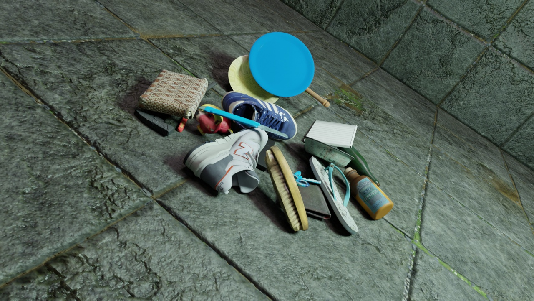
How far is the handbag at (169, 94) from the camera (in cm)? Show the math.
Edge pixels: (147, 88), (201, 100)
True size across the view ≈ 13.3 cm
Apparent size = sqrt((201 - 147)^2 + (100 - 88)^2) = 55 px
Focal length ≈ 380 px
Distance = focal length * true size / apparent size = 380 * 13.3 / 55 = 91.9 cm
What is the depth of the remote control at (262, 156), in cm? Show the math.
Edge pixels: (270, 138), (260, 170)
True size across the view ≈ 8.5 cm
Apparent size = sqrt((270 - 260)^2 + (170 - 138)^2) = 34 px
Distance = focal length * true size / apparent size = 380 * 8.5 / 34 = 95.0 cm
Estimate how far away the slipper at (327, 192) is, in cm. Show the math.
Edge pixels: (311, 156), (355, 233)
True size across the view ≈ 22.3 cm
Apparent size = sqrt((355 - 311)^2 + (233 - 156)^2) = 89 px
Distance = focal length * true size / apparent size = 380 * 22.3 / 89 = 95.2 cm
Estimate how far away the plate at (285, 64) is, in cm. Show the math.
Edge pixels: (248, 64), (314, 64)
True size across the view ≈ 21.5 cm
Apparent size = 314 - 248 = 66 px
Distance = focal length * true size / apparent size = 380 * 21.5 / 66 = 123.8 cm
